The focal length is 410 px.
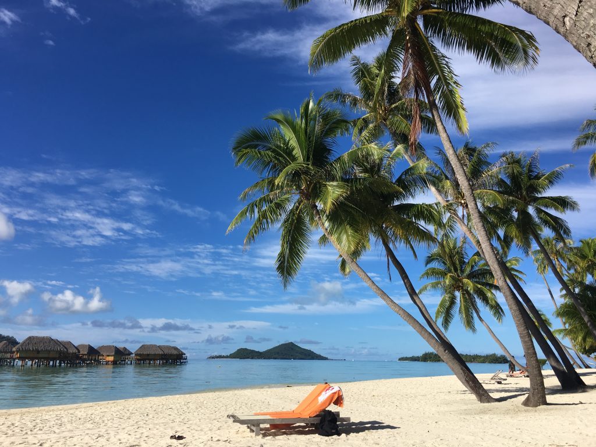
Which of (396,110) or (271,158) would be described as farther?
(396,110)

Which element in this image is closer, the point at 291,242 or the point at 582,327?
the point at 291,242

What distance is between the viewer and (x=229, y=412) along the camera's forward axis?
11180 mm

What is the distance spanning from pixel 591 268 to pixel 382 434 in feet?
92.0

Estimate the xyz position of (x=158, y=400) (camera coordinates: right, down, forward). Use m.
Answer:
(-5.17, 6.52, 15.03)

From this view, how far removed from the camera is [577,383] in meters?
13.3

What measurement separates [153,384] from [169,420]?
68.5 feet

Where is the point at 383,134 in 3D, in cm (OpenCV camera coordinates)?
(347, -361, 1658)

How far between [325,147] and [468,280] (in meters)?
15.3

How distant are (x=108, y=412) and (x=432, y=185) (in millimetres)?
12401

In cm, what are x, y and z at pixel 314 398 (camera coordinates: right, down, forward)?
(31, 324, 754)

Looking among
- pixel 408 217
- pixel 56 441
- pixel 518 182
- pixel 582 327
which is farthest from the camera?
pixel 582 327

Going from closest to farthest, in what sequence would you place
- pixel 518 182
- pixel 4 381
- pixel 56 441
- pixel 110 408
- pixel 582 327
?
1. pixel 56 441
2. pixel 110 408
3. pixel 518 182
4. pixel 582 327
5. pixel 4 381

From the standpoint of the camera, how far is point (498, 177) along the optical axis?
1748 centimetres

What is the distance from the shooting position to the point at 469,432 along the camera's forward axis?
24.3 ft

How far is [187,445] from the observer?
630 cm

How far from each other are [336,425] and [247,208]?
7.71 meters

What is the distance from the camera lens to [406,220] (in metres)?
14.0

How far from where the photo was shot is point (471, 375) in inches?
447

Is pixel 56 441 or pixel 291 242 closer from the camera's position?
pixel 56 441

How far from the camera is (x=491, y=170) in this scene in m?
17.5

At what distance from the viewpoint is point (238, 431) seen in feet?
24.5

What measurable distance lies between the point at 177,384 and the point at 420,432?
2435 centimetres
